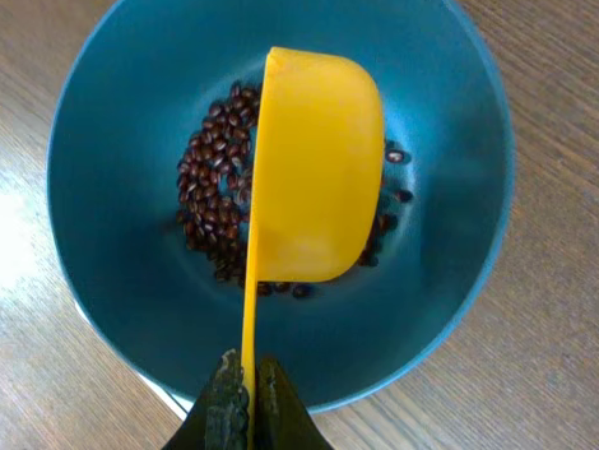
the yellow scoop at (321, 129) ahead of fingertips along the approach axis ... 4 centimeters
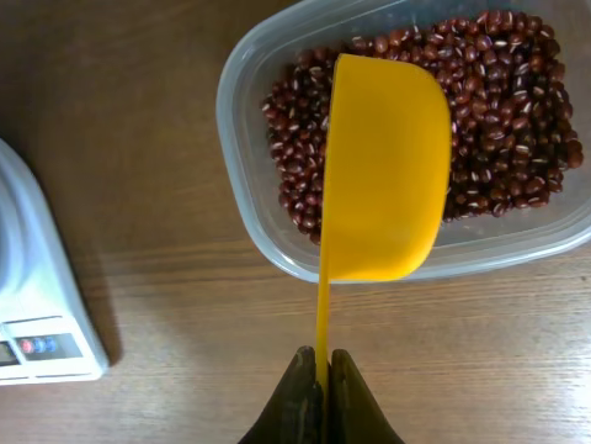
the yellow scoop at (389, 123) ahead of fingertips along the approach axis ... 3 centimeters
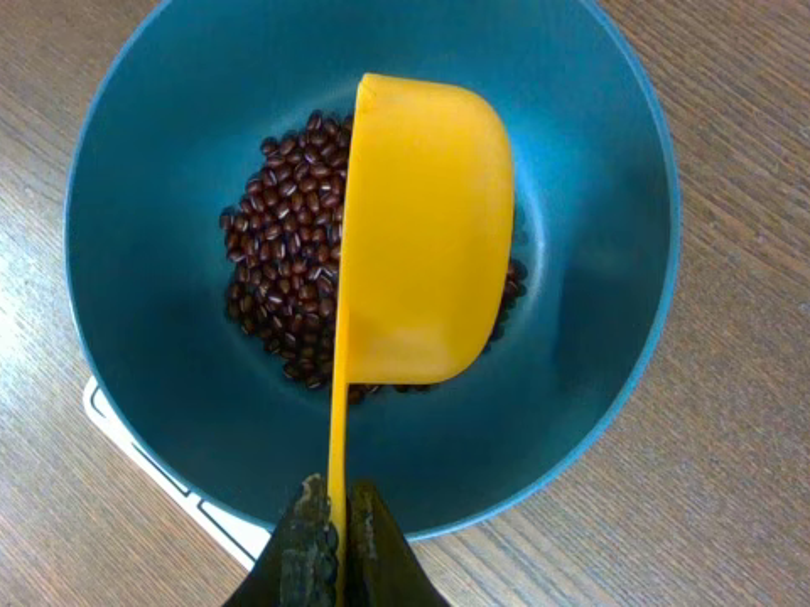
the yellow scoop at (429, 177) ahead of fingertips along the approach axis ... 4 centimeters
